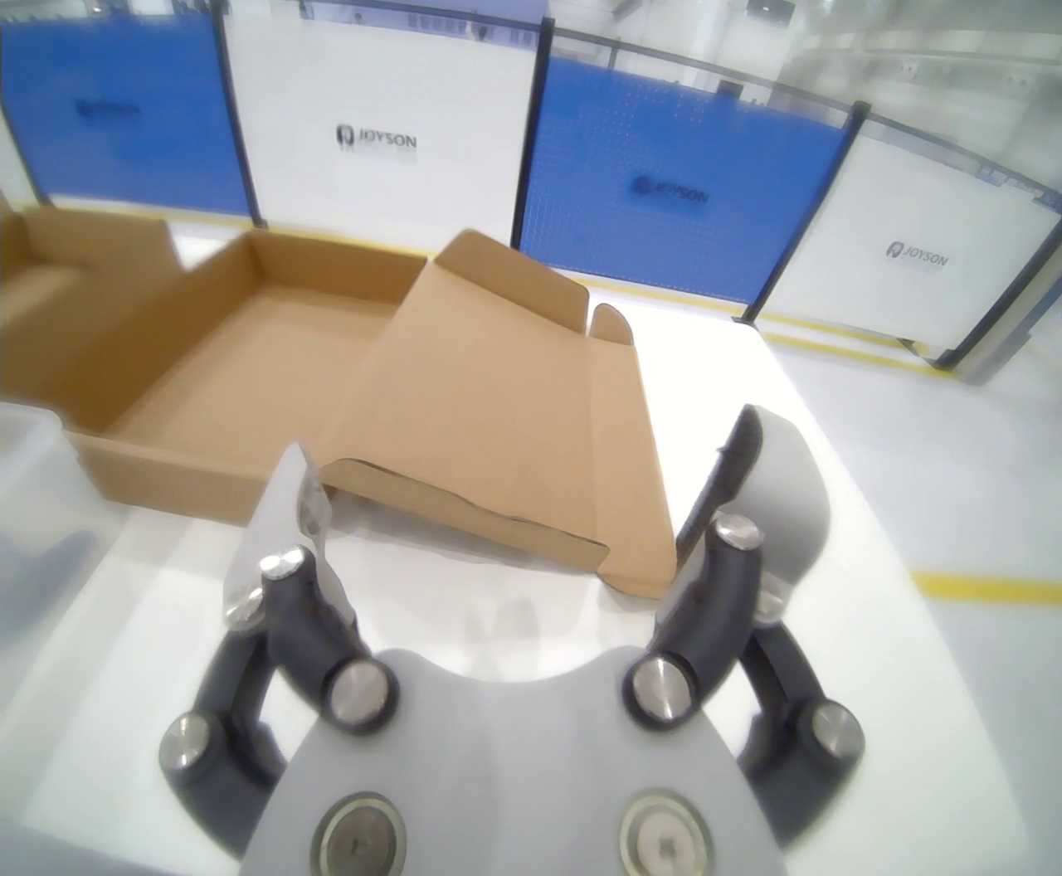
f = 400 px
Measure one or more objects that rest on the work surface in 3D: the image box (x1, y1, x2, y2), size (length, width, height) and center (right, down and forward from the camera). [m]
1. open brown cardboard box: [40, 231, 675, 596], [0.490, 0.340, 0.086], [-0.117, -0.072, 0.357] m

